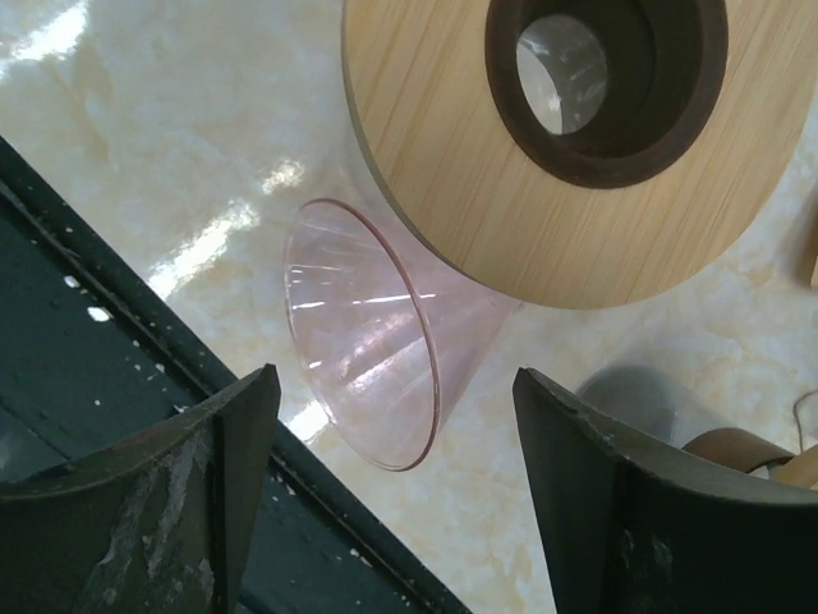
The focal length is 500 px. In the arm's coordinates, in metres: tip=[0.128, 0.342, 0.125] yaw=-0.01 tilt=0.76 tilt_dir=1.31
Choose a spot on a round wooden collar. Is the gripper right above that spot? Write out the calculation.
Round wooden collar: pixel (601, 216)
Where the gripper would land: (348, 318)
Error right in the image ~ 0.042 m
Error up in the image ~ 0.046 m
Image right, in the arm's axes = (cos(yaw), sin(yaw)) = (cos(-0.01), sin(-0.01)) = (1.000, -0.010)
Image up, in the arm's axes = (-sin(yaw), cos(yaw)) = (0.010, 1.000)
Move = error right * image right + error up * image up = 0.042 * (1.000, -0.010) + 0.046 * (0.010, 1.000) = (0.042, 0.046) m
Target = tip + move = (0.128, 0.342) + (0.042, 0.046) = (0.170, 0.388) m
Distance to move = sqrt(0.042**2 + 0.046**2) = 0.062 m
Lined up (within 0.02 m)? 0.062 >= 0.02, so no
